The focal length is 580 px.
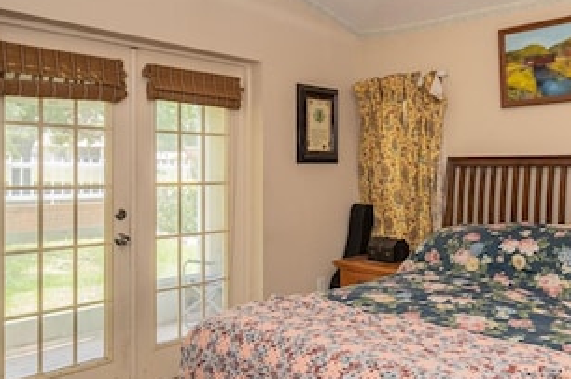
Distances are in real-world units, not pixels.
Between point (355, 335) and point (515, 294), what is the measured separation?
1009mm

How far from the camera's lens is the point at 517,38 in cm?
345

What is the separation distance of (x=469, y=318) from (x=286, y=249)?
206 cm

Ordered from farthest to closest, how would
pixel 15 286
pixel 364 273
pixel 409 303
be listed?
pixel 364 273 > pixel 15 286 > pixel 409 303

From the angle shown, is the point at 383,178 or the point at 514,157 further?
the point at 383,178

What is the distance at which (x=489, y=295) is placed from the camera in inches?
98.3

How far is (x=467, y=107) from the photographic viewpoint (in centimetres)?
378

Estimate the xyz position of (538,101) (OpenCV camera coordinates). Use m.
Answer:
(1.58, -0.55, 3.37)

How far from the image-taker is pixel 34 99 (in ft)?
10.4

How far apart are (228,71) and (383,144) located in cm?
119

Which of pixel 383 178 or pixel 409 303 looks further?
pixel 383 178

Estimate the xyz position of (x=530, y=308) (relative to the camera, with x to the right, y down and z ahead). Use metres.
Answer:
(1.00, 0.49, 2.21)

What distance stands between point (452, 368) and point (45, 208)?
2391 millimetres

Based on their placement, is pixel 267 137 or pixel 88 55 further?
pixel 267 137

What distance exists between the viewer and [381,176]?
4.21 meters

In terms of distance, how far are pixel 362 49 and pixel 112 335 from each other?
2675 millimetres

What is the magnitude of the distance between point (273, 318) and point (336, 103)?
7.93 feet

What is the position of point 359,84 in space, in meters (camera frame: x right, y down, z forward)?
(0.57, -0.79, 4.32)

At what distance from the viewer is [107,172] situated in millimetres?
3427

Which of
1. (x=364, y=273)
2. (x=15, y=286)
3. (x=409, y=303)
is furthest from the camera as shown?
(x=364, y=273)

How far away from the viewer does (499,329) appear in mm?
1943

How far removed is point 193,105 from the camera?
375 centimetres

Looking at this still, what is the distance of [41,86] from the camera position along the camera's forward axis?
3.14m
